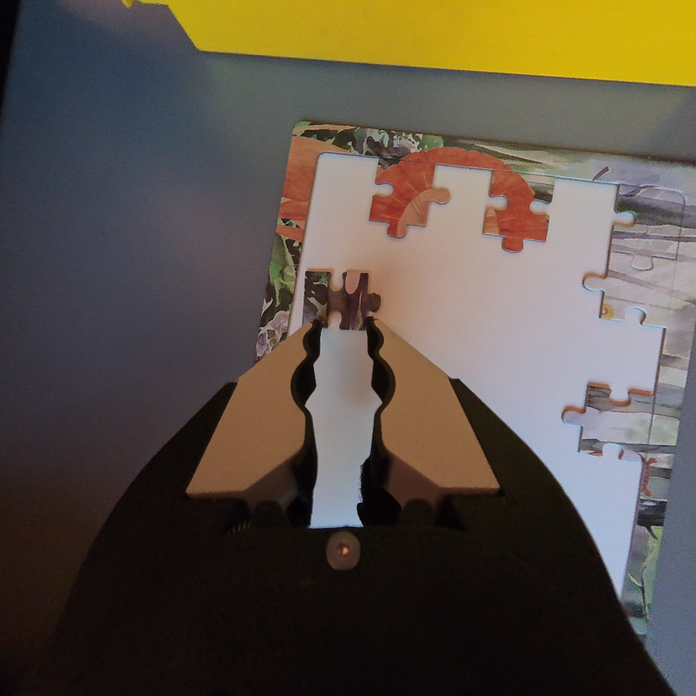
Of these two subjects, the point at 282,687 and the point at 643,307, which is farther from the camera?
the point at 643,307

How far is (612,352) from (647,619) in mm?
131

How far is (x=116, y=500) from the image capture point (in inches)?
6.52

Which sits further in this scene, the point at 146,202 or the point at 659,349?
the point at 146,202

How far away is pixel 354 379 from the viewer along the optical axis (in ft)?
0.52

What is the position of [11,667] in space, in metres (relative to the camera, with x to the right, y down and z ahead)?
(-0.193, 0.183, 0.167)

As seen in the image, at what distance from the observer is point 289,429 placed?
7.8 centimetres

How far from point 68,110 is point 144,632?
0.26 m

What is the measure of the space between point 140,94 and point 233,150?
2.62 inches

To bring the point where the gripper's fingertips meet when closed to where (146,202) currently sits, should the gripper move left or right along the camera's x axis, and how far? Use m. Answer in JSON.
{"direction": "left", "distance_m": 0.115}

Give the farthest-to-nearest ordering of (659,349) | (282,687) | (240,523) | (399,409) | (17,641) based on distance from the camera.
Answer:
(17,641)
(659,349)
(399,409)
(240,523)
(282,687)

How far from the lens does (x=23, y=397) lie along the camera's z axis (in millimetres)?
171

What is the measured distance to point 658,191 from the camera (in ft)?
0.48

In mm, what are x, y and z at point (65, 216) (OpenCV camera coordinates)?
(-166, -77, 172)

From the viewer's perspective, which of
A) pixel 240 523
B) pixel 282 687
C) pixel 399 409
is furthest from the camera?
pixel 399 409

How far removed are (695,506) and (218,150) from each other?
309 mm

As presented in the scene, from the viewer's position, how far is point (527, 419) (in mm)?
150

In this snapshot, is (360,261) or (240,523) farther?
(360,261)

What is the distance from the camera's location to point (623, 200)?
0.15 metres

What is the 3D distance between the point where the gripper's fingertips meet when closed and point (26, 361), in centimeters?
18.9

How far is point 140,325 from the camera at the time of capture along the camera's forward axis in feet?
0.55

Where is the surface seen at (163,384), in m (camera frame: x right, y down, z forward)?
(-0.104, 0.020, 0.165)

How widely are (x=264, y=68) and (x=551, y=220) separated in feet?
0.58

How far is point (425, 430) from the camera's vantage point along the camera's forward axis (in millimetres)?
77

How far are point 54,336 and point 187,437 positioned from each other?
164mm

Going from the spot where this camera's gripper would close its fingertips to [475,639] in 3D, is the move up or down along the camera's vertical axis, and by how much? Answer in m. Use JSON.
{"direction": "down", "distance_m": 0.054}

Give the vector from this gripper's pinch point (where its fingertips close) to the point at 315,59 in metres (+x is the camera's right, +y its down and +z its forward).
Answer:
(-0.016, -0.147, 0.009)
